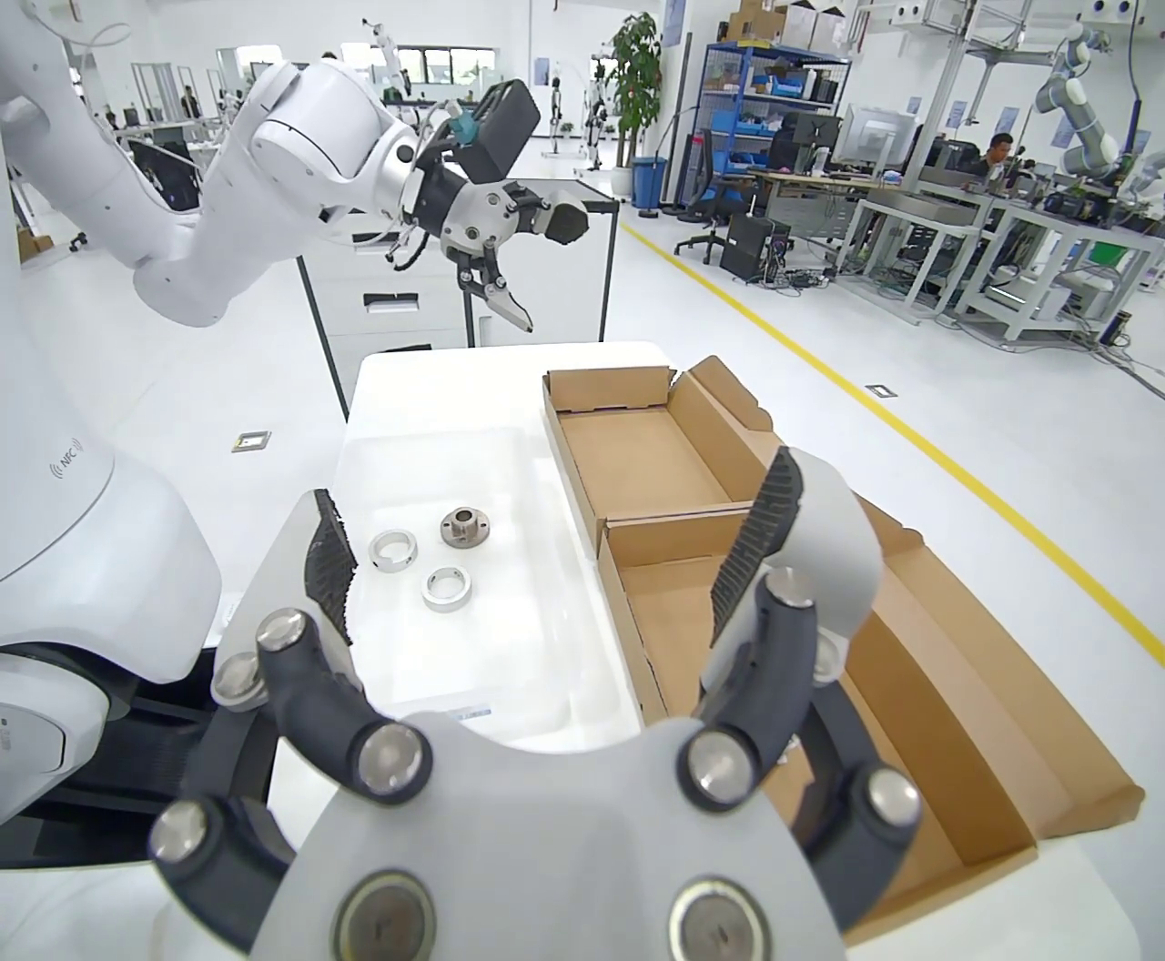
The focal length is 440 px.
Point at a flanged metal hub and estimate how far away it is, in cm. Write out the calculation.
Pixel: (463, 528)
Opposite edges: (440, 528), (490, 528)
Apparent size = 490 - 440 = 50 px
Actual size ≈ 5.5 cm
Depth = focal length × actual size / apparent size = 440 × 5.5 / 50 = 48.4 cm
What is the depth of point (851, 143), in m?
3.405
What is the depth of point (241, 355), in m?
2.144
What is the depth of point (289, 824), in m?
0.290
